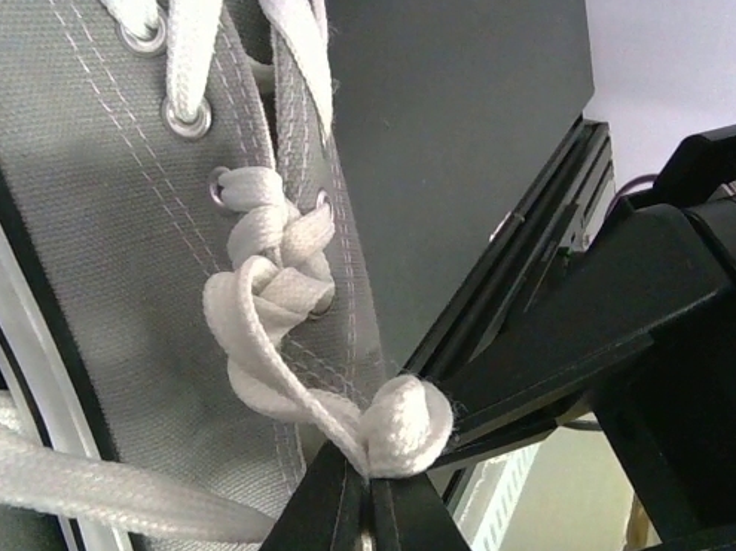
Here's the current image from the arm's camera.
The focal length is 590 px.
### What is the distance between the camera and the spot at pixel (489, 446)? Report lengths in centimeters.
around 12.3 cm

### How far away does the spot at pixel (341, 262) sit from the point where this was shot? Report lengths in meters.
around 0.120 m

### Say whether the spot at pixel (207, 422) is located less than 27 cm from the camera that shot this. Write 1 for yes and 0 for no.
1

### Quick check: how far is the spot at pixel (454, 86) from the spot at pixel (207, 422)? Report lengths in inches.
around 9.5 in

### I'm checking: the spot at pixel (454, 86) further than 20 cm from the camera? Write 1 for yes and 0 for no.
1

